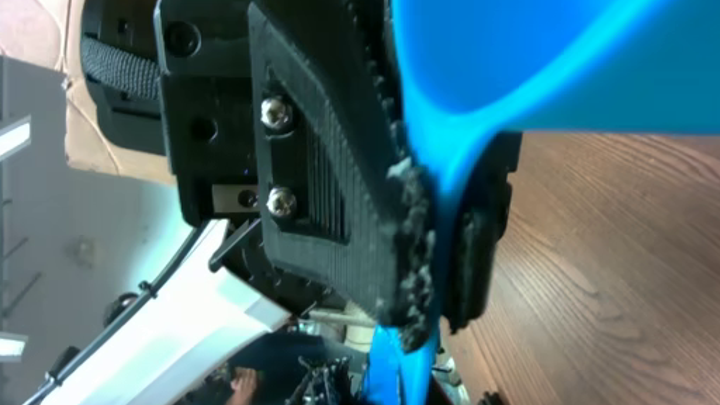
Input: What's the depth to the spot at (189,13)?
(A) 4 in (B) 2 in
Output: (A) 4 in
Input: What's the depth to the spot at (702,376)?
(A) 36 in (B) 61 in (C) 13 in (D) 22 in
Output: (C) 13 in
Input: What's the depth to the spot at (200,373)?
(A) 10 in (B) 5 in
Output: (A) 10 in
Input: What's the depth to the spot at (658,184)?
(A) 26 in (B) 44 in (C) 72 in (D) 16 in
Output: (D) 16 in
